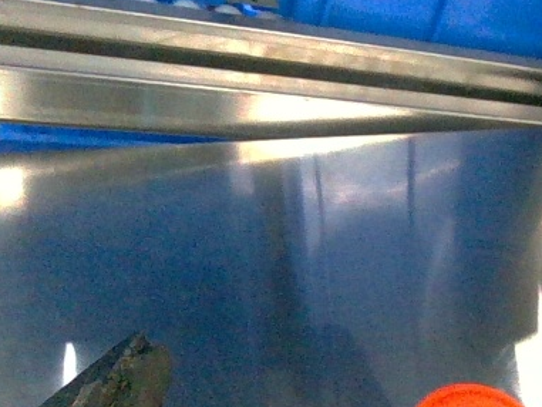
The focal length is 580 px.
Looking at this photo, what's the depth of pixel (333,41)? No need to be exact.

approximately 0.47 m

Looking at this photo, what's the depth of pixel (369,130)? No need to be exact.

approximately 0.48 m

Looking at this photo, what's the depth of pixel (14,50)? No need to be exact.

approximately 0.42 m

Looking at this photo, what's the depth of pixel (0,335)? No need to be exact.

approximately 0.31 m

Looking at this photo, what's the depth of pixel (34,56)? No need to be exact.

approximately 0.42 m

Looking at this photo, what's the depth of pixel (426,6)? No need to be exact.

approximately 0.48 m

